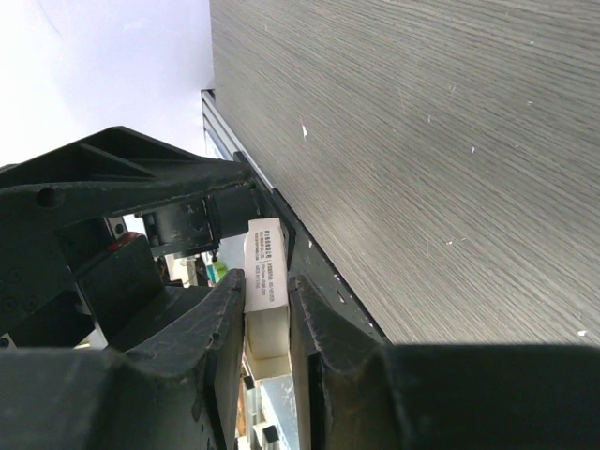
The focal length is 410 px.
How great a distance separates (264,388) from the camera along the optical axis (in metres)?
0.778

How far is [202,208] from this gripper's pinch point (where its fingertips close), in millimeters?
346

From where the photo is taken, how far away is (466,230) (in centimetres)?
22.5

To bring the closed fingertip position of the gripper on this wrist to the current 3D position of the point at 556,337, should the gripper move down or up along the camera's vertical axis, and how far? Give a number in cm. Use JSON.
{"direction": "down", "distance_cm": 3.1}

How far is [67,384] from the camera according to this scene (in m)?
0.030

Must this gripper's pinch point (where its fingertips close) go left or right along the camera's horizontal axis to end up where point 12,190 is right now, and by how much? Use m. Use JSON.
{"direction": "left", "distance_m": 0.091}

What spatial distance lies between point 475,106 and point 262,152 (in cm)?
32.8

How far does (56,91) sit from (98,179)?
0.563 metres

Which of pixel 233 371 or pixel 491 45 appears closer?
pixel 233 371

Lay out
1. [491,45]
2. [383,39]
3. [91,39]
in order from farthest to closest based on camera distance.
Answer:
[91,39], [383,39], [491,45]

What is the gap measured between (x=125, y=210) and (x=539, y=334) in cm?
19.6

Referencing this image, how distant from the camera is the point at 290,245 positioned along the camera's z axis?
46.8 cm

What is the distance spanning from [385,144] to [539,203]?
0.368 ft

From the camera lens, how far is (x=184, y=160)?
187 millimetres

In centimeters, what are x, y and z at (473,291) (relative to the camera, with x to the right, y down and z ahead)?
(9.6, 3.7, 22.9)

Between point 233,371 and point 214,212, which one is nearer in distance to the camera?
point 233,371

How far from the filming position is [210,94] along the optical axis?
28.21 inches

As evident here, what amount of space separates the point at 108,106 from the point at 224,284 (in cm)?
66.2

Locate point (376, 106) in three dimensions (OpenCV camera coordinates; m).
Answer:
(0.050, -0.079, 0.273)

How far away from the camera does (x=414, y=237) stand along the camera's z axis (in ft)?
0.877

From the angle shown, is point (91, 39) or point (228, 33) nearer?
point (228, 33)

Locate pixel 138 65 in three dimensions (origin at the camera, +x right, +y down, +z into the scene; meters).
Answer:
(-0.267, -0.264, 0.652)

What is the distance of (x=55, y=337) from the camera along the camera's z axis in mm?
189

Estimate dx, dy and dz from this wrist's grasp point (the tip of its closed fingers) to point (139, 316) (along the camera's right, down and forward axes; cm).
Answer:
(-7.5, 3.0, 6.5)

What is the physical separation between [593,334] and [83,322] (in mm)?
232

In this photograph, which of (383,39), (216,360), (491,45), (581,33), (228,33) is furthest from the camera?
(228,33)

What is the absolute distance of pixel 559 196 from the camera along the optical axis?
0.569 ft
